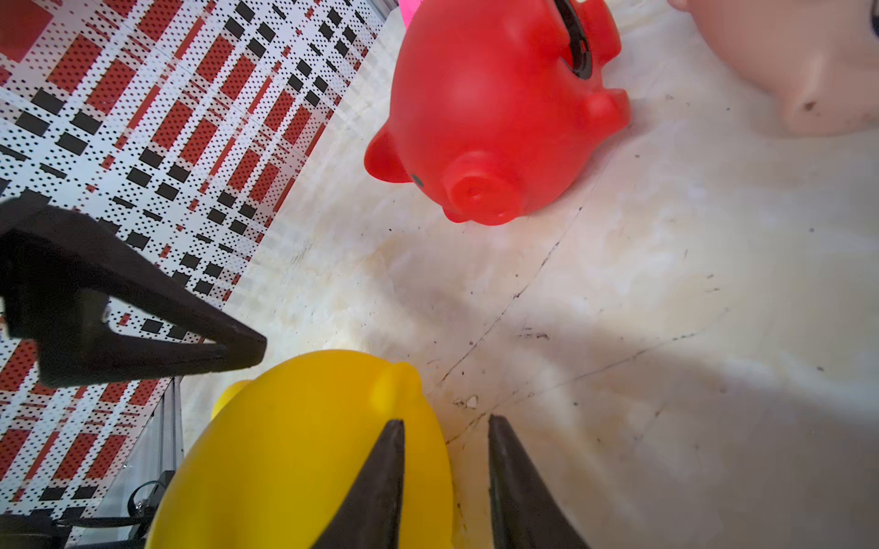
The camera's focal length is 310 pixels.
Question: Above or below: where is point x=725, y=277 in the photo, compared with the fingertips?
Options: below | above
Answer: above

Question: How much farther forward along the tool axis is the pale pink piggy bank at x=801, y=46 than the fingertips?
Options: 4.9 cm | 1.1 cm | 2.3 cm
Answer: 4.9 cm

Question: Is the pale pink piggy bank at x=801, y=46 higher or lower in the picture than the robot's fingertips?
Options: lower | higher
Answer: higher

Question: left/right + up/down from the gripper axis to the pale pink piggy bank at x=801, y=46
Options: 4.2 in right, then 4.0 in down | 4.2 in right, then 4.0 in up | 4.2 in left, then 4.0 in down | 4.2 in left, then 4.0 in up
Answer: 4.2 in right, then 4.0 in up

